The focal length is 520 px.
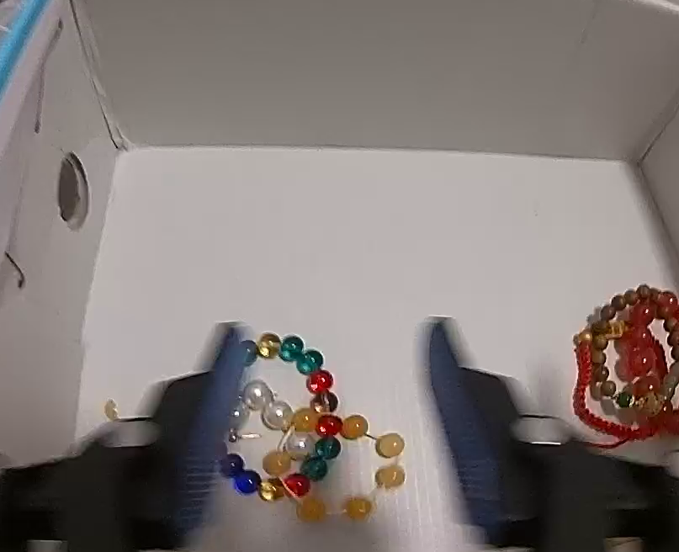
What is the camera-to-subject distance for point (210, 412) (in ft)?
0.300

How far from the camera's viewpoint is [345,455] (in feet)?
0.661

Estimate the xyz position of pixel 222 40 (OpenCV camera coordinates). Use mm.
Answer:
(-51, -101, 203)

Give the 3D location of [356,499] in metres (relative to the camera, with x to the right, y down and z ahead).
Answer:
(0.007, 0.089, 0.193)

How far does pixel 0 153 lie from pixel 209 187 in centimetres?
13.0

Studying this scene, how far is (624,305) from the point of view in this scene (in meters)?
0.240

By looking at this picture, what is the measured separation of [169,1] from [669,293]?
0.923ft

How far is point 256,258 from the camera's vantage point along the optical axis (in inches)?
9.38

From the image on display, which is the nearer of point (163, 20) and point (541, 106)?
point (163, 20)

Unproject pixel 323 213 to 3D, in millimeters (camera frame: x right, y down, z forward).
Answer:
(-8, -31, 254)

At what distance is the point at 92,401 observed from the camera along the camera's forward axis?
199 mm

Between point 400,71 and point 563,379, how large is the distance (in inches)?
6.45

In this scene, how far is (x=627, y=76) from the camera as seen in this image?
0.759ft

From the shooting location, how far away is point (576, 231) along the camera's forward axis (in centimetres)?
26.6

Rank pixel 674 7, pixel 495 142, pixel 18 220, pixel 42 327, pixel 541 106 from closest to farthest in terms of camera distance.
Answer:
pixel 18 220
pixel 42 327
pixel 674 7
pixel 541 106
pixel 495 142

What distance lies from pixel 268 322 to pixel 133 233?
0.263 ft

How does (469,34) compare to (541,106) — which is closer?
(469,34)

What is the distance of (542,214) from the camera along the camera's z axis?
268 mm

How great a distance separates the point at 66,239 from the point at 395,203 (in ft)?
0.521

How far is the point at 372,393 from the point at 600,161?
0.208 m

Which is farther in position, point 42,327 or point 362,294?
point 362,294

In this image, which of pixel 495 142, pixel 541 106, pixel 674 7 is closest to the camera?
pixel 674 7

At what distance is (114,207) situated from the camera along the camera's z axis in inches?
9.48
